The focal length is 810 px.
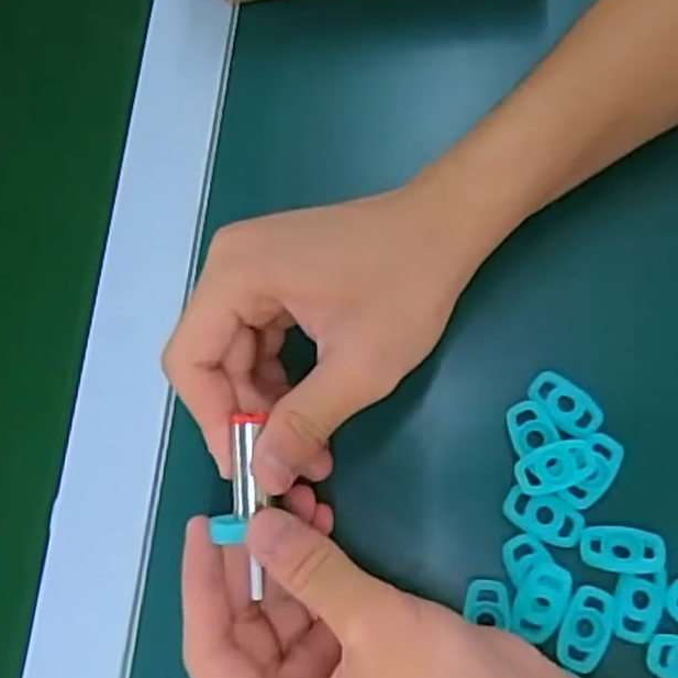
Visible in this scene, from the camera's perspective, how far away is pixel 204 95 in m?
0.416

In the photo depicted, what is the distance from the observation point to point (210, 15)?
399 millimetres

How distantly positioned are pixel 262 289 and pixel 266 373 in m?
0.063

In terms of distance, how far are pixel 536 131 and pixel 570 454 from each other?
12.9cm

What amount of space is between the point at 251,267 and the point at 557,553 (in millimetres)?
170

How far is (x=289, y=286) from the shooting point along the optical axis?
0.902ft

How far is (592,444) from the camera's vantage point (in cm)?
33.1

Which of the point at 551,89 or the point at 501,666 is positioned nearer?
the point at 501,666

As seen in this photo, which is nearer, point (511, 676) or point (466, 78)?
point (511, 676)

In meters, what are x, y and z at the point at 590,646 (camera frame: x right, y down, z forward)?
(0.098, 0.120, 0.316)

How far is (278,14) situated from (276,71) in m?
0.035

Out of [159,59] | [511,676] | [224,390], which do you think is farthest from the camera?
[159,59]

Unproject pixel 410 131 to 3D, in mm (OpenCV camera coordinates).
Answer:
(42, -122, 473)

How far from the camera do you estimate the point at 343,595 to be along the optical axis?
264mm

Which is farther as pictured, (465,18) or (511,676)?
(465,18)

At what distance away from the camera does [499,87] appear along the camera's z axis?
0.455m

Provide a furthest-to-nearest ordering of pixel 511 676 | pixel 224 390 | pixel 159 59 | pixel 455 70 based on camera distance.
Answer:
1. pixel 455 70
2. pixel 159 59
3. pixel 224 390
4. pixel 511 676

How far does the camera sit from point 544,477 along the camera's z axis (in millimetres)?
328

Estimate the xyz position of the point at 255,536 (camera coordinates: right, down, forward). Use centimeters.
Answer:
(-2.8, 6.6, 27.2)

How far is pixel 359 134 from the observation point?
1.554ft

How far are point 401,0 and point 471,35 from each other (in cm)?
4.6

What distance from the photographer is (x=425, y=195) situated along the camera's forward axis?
0.959 ft

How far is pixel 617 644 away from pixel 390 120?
0.979ft
